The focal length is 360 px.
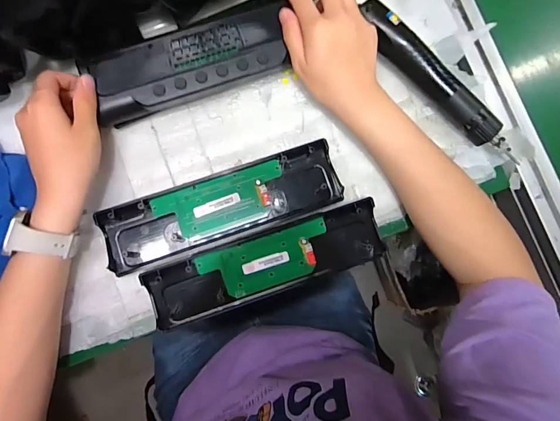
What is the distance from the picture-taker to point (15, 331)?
314mm

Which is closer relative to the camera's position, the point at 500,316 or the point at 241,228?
the point at 500,316

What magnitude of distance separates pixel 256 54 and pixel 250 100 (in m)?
0.048

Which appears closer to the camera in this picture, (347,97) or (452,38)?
(347,97)

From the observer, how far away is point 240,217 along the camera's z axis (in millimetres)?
379

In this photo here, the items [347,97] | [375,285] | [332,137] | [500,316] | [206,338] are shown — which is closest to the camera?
[500,316]

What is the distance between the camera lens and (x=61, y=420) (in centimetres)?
102.7

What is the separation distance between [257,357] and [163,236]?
7.85 inches

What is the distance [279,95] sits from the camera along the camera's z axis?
15.90 inches

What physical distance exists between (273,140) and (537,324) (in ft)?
0.961

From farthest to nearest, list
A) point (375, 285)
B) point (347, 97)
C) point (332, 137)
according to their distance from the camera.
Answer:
1. point (375, 285)
2. point (332, 137)
3. point (347, 97)

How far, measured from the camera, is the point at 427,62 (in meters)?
0.383

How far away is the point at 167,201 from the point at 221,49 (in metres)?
0.164

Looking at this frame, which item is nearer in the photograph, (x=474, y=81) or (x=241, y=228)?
(x=241, y=228)

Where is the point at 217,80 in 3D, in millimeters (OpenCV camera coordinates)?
(-64, -132, 372)

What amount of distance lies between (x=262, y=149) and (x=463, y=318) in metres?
0.257

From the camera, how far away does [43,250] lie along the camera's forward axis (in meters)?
0.319

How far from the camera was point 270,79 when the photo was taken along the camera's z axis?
16.05 inches

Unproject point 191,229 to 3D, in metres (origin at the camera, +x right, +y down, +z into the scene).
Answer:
(-0.091, 0.020, 0.375)

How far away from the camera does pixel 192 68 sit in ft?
1.211

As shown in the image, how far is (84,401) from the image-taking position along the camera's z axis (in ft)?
3.532

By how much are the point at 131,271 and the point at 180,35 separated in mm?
245

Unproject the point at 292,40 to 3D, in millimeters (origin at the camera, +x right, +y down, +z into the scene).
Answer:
(12, -169, 363)
